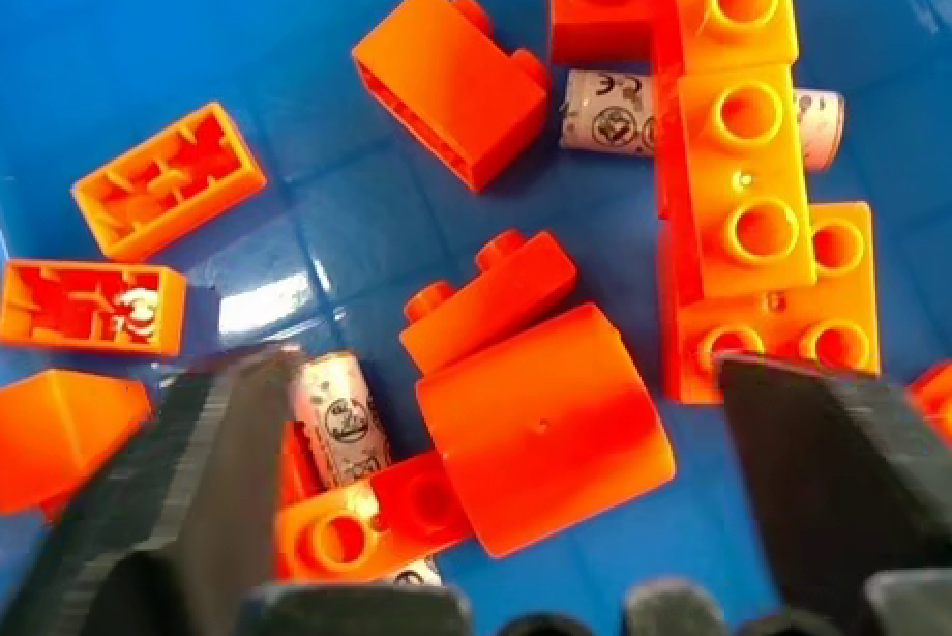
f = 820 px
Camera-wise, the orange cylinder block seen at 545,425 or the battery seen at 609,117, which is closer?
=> the orange cylinder block
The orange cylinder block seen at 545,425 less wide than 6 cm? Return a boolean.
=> true
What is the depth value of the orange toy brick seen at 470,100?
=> 13.6 cm
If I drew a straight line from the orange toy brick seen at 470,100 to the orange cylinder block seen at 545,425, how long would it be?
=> 5.8 cm
